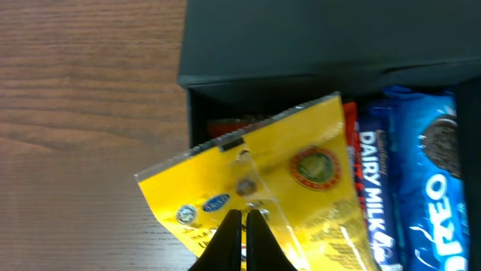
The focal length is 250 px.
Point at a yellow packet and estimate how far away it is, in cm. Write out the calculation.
Pixel: (279, 175)
Endpoints: (162, 222), (352, 182)
Apparent size = √((352 − 162)² + (222 − 182)²) = 194 px
Real size ≈ 10.2 cm
Distance = focal length × real size / apparent size = 250 × 10.2 / 194 = 13.1 cm
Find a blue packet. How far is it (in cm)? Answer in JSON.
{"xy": [430, 184], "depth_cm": 16.9}
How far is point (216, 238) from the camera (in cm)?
7.0
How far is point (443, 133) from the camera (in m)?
0.167
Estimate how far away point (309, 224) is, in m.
0.129
